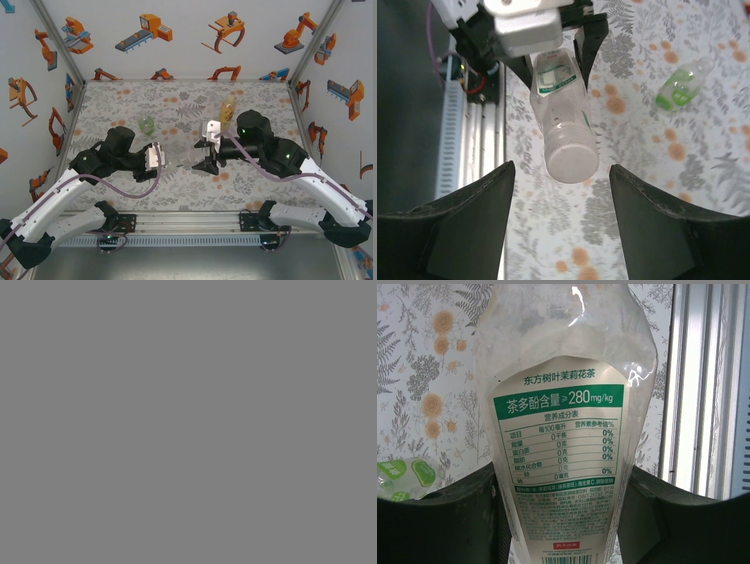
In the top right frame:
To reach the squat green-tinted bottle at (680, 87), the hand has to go right.
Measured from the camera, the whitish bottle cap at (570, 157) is 6.3 in away.
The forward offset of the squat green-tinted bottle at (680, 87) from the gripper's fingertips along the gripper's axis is 11.3 in.
